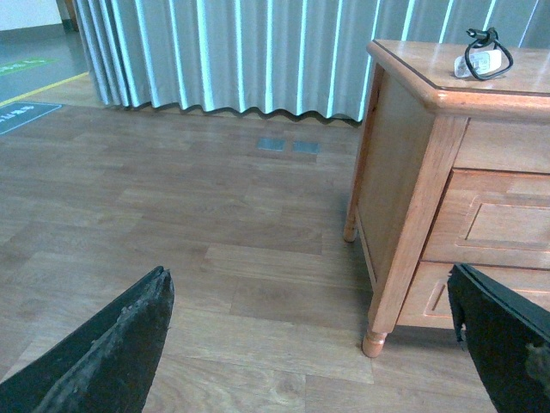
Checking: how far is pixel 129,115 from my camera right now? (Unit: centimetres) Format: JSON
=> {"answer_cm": 190.7}
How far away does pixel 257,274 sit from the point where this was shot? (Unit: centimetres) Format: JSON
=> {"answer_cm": 86.8}
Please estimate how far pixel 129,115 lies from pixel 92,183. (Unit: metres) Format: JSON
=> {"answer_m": 0.812}
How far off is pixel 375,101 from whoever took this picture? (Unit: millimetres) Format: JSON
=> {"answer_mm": 742}
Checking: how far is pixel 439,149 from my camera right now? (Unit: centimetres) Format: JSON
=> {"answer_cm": 41.2}
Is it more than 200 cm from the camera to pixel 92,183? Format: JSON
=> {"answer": false}
